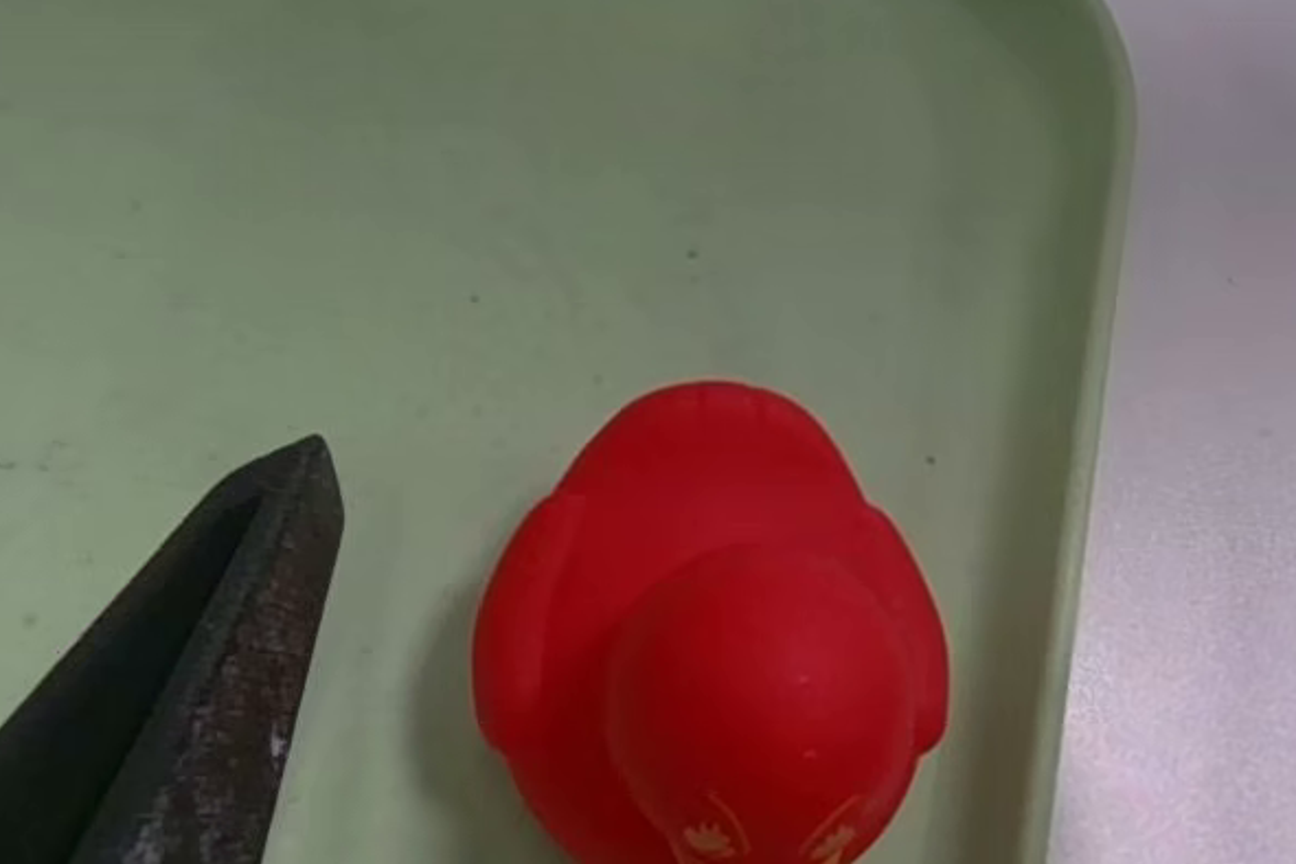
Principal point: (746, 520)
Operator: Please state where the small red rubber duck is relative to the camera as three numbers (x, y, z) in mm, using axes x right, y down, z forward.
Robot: (-3, 10, 113)
